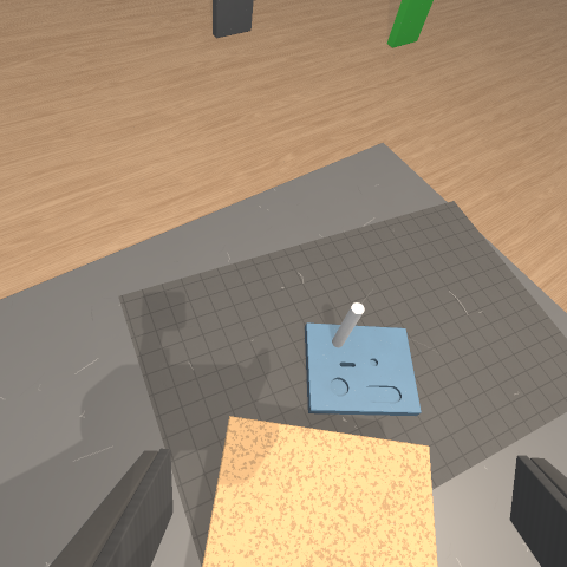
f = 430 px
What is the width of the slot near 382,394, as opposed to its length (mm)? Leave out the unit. 17
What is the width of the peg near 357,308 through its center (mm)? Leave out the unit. 12
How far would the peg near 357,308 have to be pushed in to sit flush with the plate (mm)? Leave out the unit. 70
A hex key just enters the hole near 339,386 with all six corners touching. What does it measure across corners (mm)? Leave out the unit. 18
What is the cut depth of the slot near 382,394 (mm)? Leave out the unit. 4
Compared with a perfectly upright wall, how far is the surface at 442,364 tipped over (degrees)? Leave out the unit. 90
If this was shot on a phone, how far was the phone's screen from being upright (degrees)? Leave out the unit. 57
